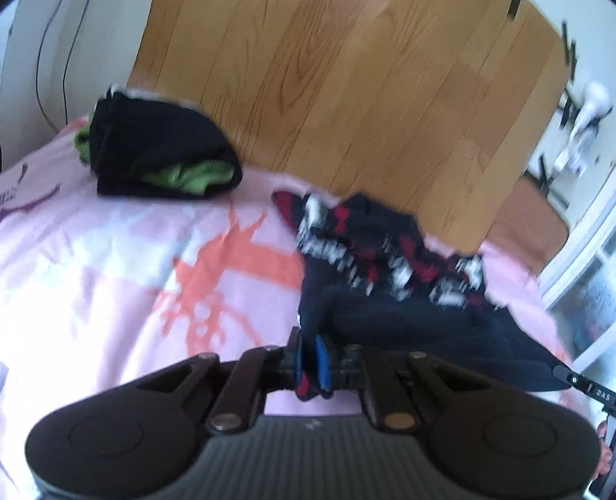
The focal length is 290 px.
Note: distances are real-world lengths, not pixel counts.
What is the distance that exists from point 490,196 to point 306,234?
439 millimetres

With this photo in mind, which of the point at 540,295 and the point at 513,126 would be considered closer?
the point at 513,126

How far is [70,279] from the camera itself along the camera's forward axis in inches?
6.70

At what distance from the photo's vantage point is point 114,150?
232 millimetres

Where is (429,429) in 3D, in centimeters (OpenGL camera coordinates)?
(2.7, -3.9, -5.2)

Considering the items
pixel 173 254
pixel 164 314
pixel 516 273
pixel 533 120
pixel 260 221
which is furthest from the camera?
pixel 516 273

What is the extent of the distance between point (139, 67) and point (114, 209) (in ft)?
0.968

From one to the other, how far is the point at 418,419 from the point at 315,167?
47.2 cm

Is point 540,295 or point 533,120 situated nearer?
point 533,120

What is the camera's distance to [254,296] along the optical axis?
24.6cm

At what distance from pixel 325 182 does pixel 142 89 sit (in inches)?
14.28

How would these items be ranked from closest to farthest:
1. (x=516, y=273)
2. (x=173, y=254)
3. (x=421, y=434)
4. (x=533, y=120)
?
(x=421, y=434) < (x=173, y=254) < (x=533, y=120) < (x=516, y=273)

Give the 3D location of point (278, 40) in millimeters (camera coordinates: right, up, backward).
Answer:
(-45, 317, -363)

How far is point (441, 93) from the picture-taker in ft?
1.348

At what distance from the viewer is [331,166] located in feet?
1.621

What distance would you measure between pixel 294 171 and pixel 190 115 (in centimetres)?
21.4

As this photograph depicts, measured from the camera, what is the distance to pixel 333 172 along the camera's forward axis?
1.636 feet

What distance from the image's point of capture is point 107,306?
0.172m

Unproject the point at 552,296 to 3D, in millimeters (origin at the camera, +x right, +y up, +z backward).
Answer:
(721, -121, -647)

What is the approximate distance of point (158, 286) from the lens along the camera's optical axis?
0.681 ft

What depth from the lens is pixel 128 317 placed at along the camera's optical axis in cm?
17.6

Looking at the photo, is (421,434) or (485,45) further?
(485,45)

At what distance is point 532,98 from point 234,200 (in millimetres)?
576
